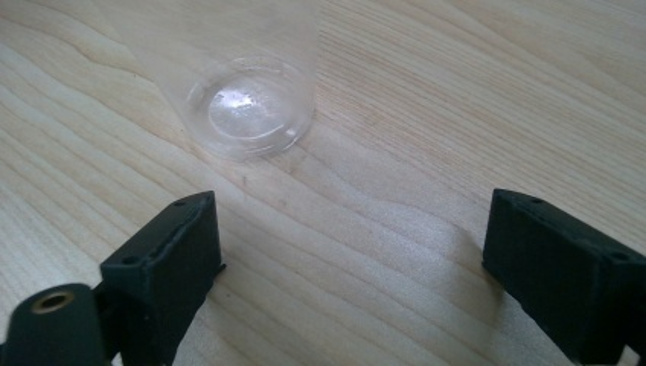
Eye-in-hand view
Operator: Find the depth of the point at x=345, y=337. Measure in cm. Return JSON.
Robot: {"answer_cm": 9.0}
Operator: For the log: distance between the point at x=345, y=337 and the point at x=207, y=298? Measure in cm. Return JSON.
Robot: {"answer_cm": 4.0}
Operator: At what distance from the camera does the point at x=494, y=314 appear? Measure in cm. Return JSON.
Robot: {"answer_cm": 9.3}
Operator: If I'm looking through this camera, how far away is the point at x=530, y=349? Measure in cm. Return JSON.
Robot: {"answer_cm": 8.9}
